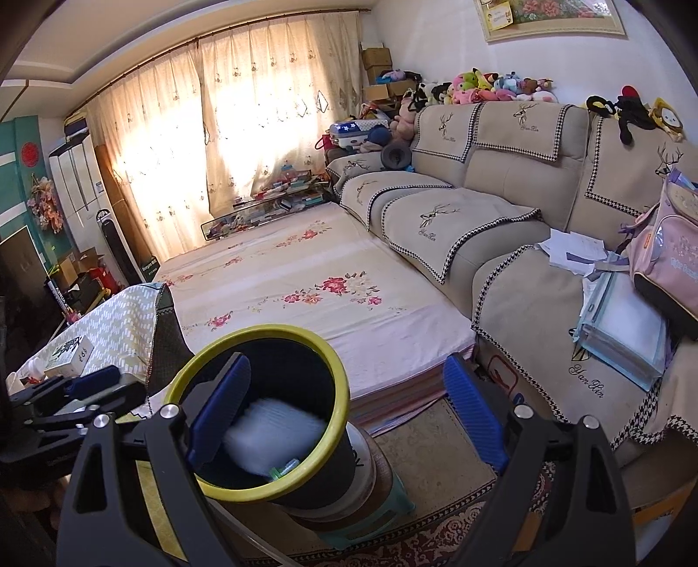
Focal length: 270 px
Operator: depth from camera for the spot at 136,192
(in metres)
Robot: ~2.02 metres
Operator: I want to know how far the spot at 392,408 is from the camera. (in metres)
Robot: ~0.81 metres
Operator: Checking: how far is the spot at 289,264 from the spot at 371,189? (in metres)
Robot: ~0.65 metres
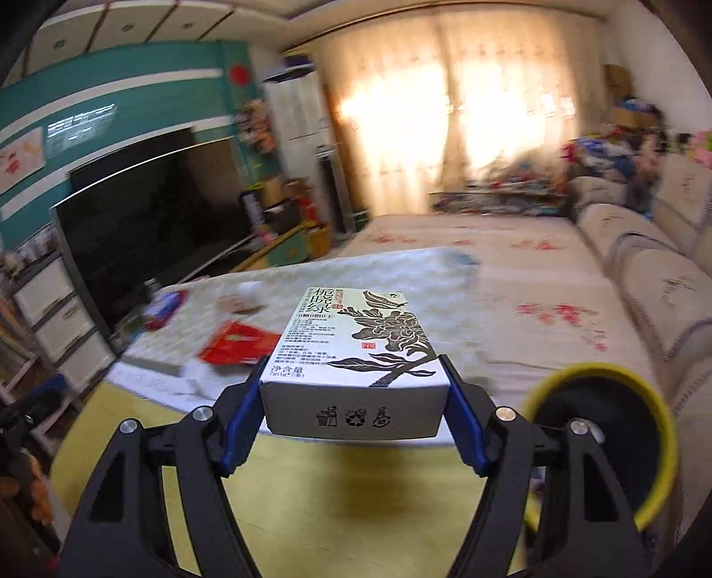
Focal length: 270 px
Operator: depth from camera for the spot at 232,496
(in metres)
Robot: ~0.17 metres
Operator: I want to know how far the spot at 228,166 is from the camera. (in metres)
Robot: ~1.78 metres
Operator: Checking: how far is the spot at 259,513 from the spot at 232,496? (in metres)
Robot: ~0.03 metres
